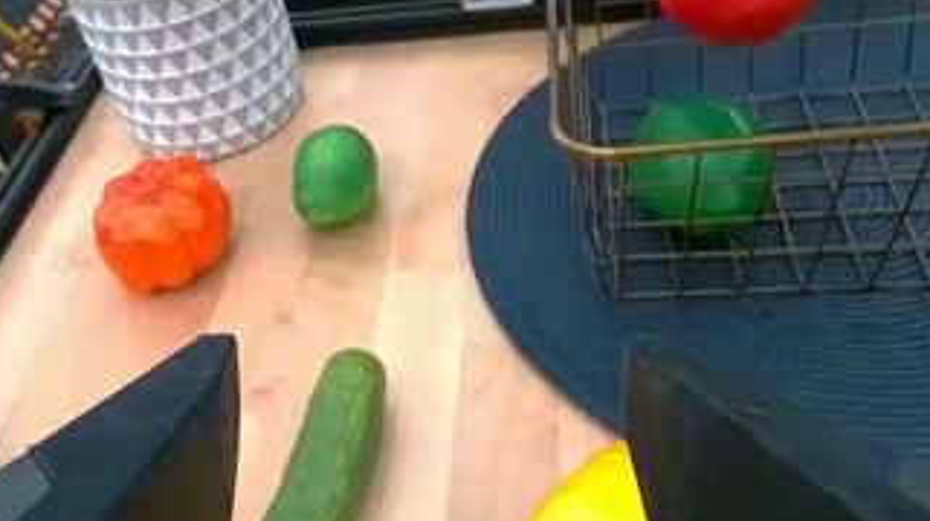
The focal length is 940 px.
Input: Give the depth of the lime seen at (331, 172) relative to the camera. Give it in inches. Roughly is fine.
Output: Roughly 21 inches from the viewpoint.
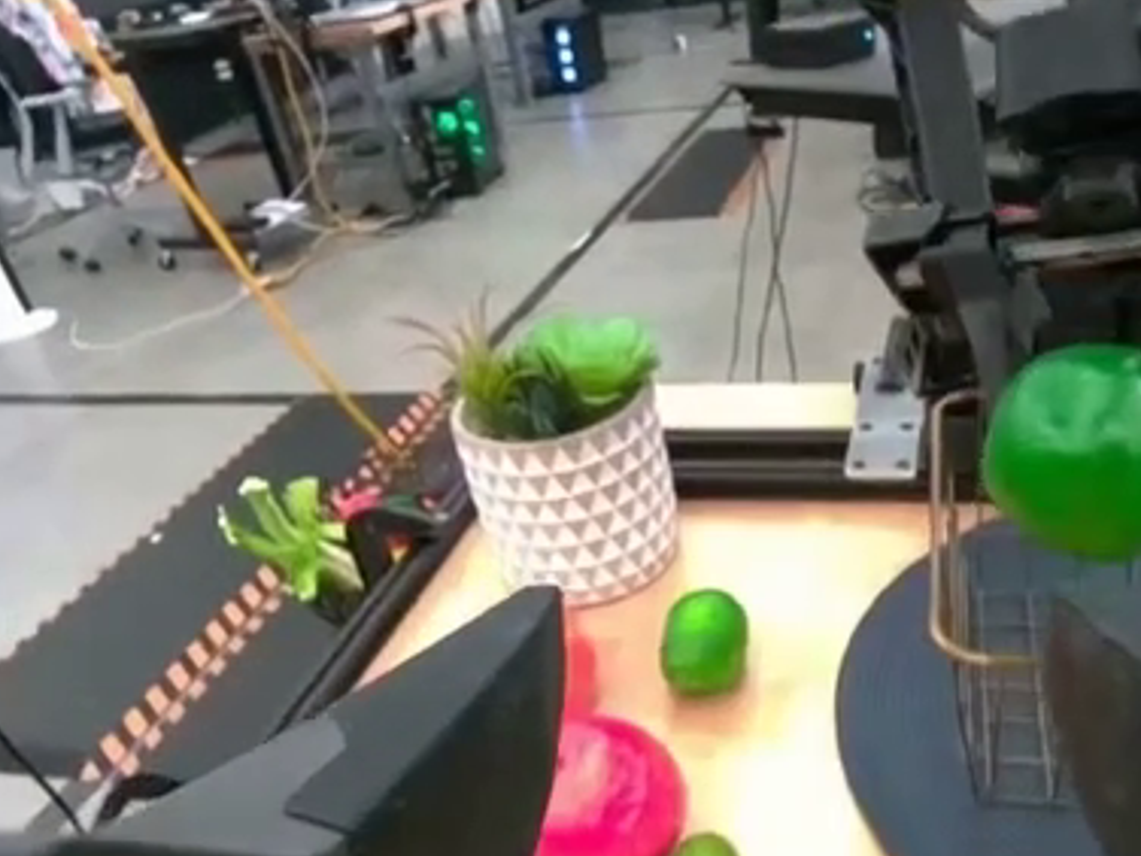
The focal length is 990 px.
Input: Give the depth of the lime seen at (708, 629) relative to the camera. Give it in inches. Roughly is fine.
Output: Roughly 21 inches from the viewpoint.
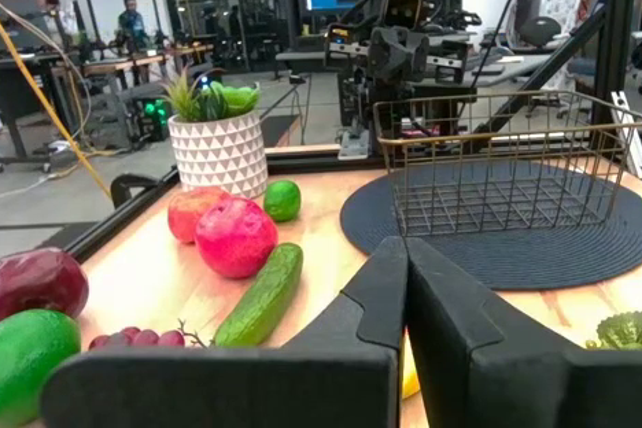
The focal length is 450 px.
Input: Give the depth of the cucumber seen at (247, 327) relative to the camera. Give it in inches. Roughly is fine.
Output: Roughly 13 inches from the viewpoint.
